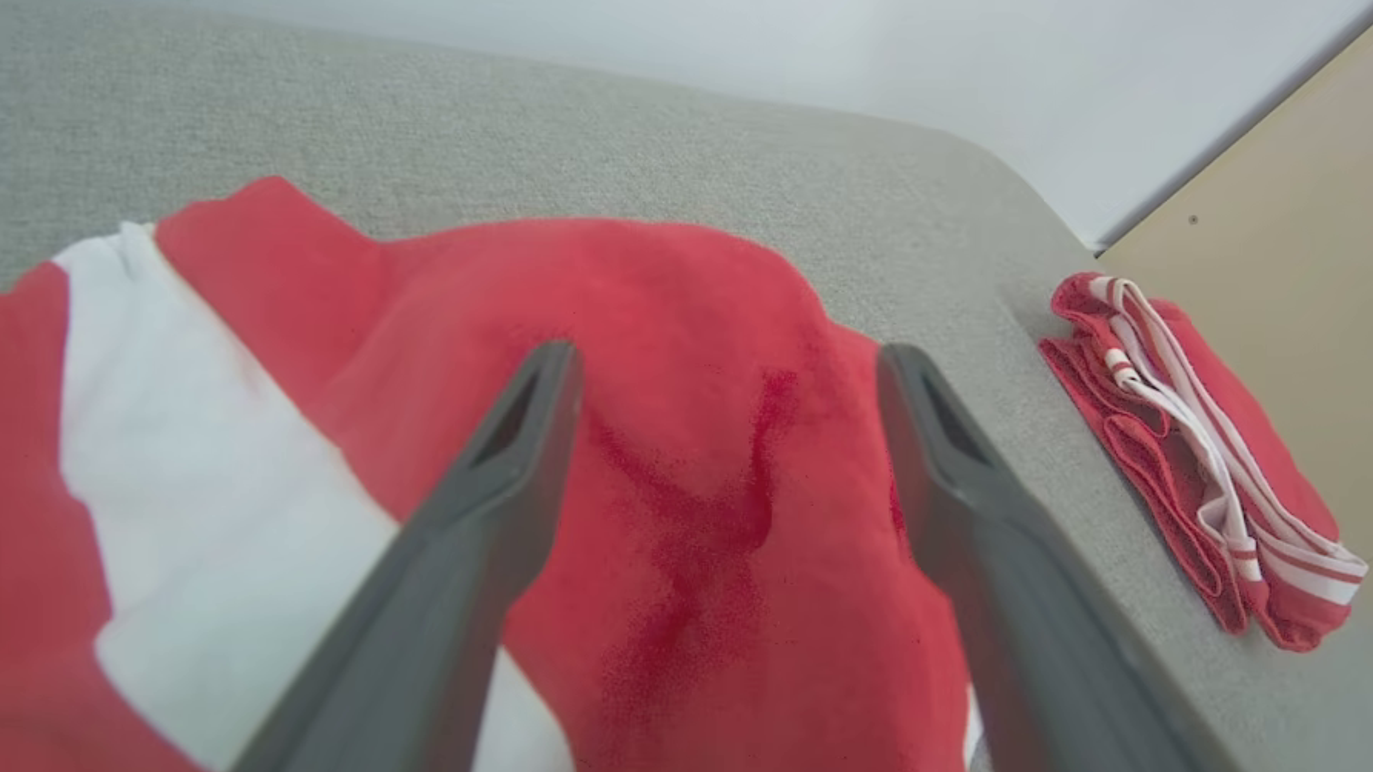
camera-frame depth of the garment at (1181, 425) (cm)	33
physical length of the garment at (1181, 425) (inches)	7
